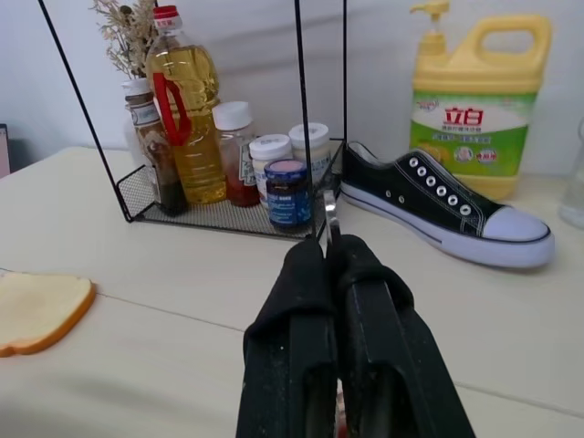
Q1. What's the z-distance of pixel (x=519, y=235) from the camera? Tell me briefly.
A1. Roughly 0.352m from the viewpoint.

Q2. What's the range from the camera to the handle located at (x=330, y=213)? Tell me briefly.
A2. It's 0.100m away.

Q3. What distance is pixel (x=220, y=176) from the camera at? Tell me briefly.
A3. I'd say 0.534m.

Q4. Give me the range from the camera to pixel (x=467, y=93). Tell me briefly.
A4. Roughly 0.417m from the viewpoint.

Q5. Determine the distance from the handle located at (x=330, y=213) to pixel (x=174, y=25). Tell me briefly.
A5. Just about 0.447m.

